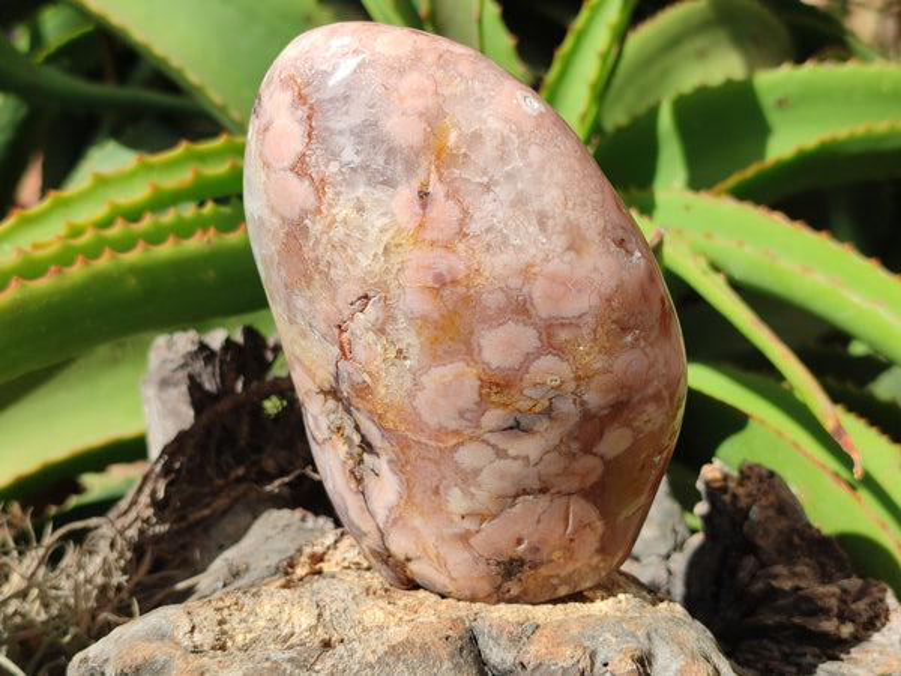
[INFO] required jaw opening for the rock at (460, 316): 8 cm.
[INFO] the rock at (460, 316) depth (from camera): 35 cm.
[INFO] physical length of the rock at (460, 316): 14 cm.
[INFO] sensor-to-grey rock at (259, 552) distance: 42 cm.
